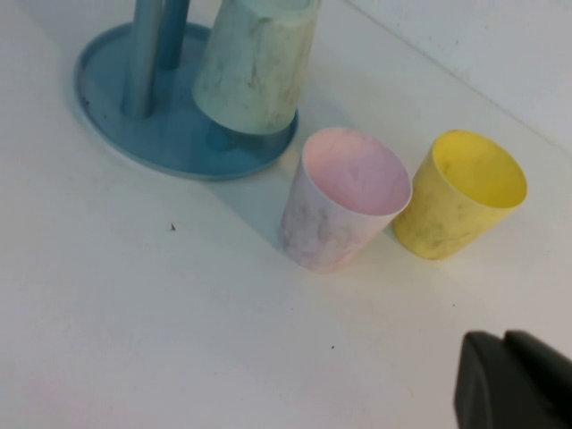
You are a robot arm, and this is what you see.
Side to side, the width of the pink cup is about 2.8 in.
End to end, the pink cup spans about 4.1 in.
From the viewpoint of this photo, the pink cup is 13.3 in away.
